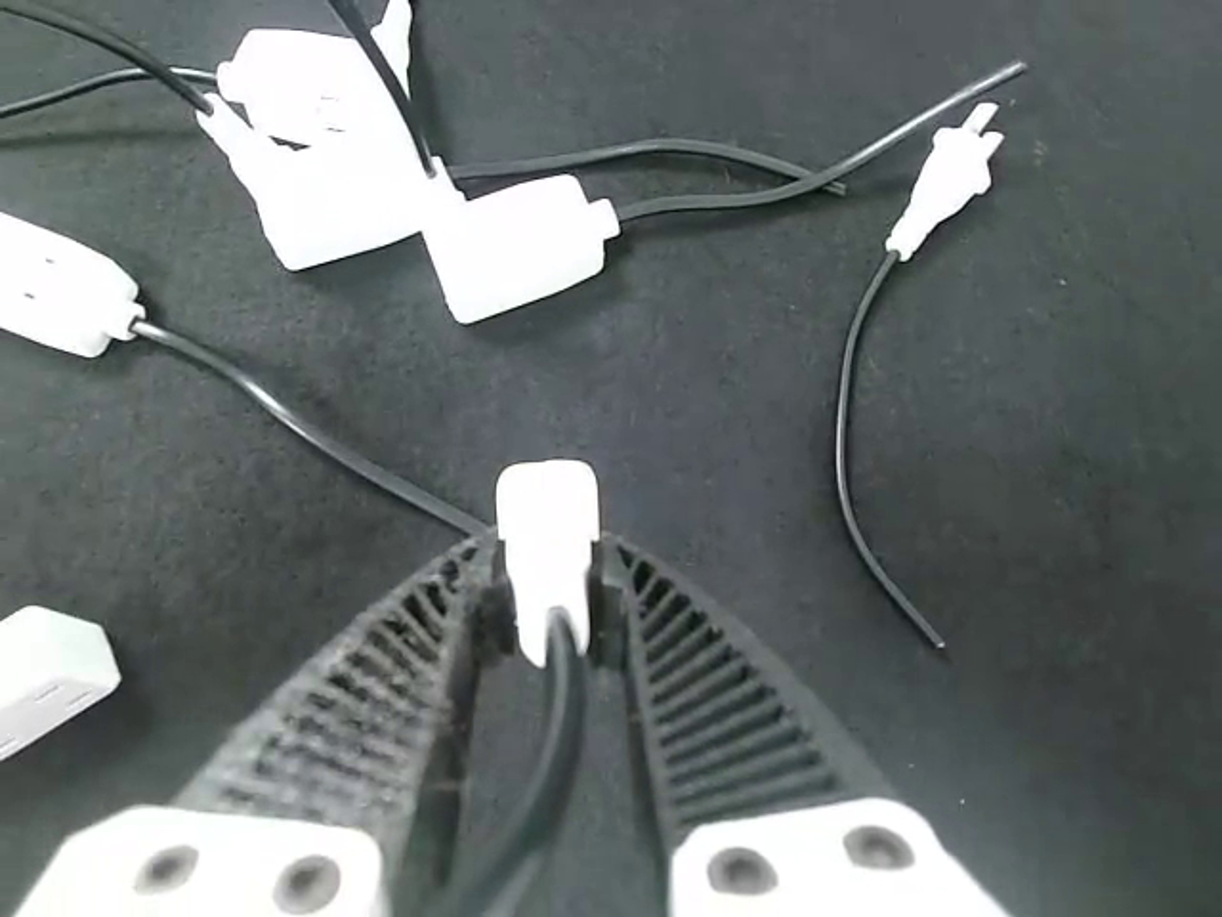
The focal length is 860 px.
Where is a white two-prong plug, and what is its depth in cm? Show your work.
Location: (548, 522)
Edges: (506, 566), (590, 560)
Size in the image = √((590 - 506)² + (566 - 560)²) = 84 px
True size ≈ 1.2 cm
Distance = focal length × true size / size in the image = 860 × 1.2 / 84 = 12.3 cm
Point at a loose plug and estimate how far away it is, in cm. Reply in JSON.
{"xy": [949, 172], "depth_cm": 26.0}
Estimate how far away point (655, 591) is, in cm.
11.9
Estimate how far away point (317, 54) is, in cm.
27.0
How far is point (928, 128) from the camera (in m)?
0.281
